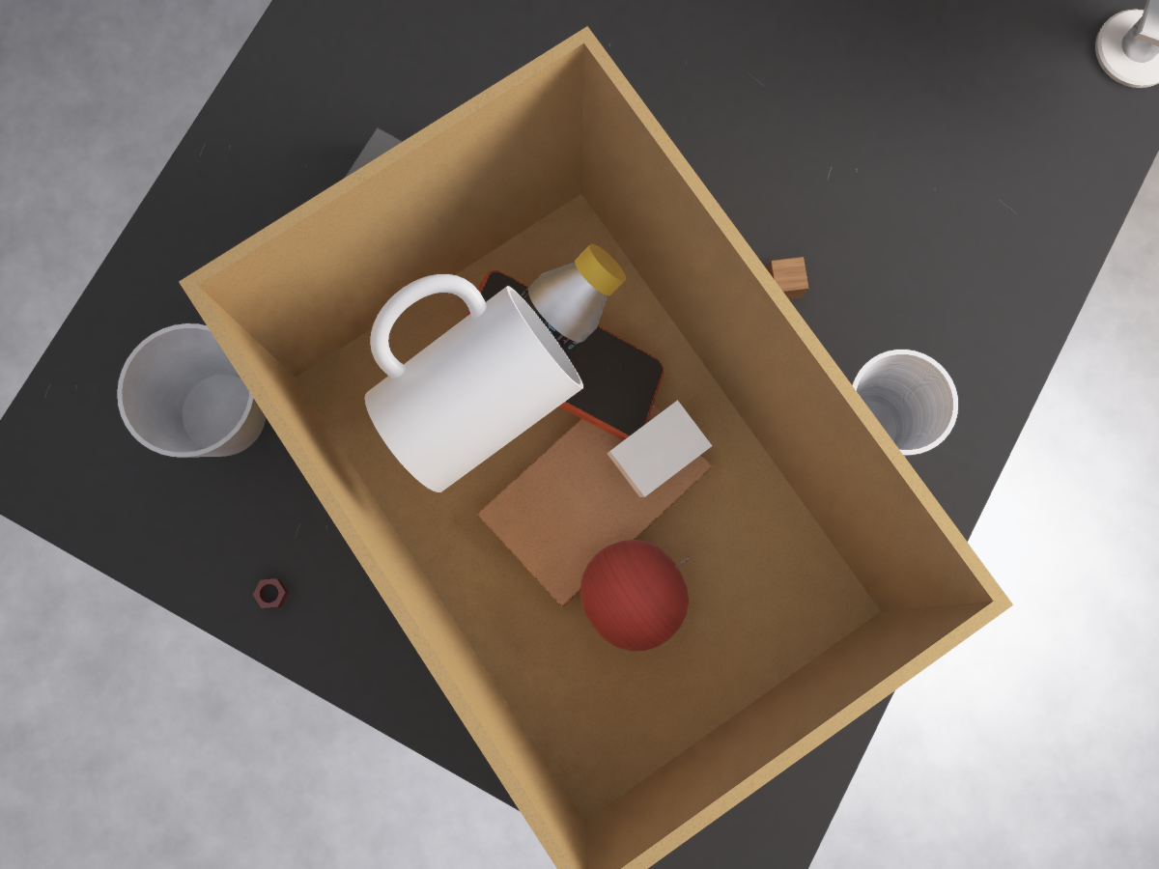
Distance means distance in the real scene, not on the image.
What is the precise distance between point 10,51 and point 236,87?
39.57 inches

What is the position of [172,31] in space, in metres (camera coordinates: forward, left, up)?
(1.656, 0.583, 0.577)

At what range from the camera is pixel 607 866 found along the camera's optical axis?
58.2cm

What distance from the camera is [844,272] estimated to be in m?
0.840

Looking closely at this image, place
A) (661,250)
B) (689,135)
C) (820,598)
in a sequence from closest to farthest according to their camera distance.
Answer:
1. (661,250)
2. (820,598)
3. (689,135)

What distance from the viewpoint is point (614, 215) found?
79.8 centimetres

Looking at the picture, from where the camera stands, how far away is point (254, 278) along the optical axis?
642 mm

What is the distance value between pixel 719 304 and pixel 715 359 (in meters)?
0.091

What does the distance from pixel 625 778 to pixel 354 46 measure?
56.6cm

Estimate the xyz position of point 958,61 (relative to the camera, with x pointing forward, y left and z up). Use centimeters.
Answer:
(86.9, -28.5, 28.0)

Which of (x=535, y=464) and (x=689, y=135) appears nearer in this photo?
(x=535, y=464)

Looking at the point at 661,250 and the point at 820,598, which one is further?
the point at 820,598

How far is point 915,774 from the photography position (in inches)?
58.33

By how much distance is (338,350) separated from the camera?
0.825 m

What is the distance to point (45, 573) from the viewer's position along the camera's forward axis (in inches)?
59.88

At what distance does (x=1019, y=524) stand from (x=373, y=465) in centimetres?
103.5

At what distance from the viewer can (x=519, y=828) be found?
4.815ft

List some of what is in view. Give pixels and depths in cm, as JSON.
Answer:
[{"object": "nut", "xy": [263, 586], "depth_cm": 78.9}, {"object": "box", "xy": [577, 507], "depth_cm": 78.6}]
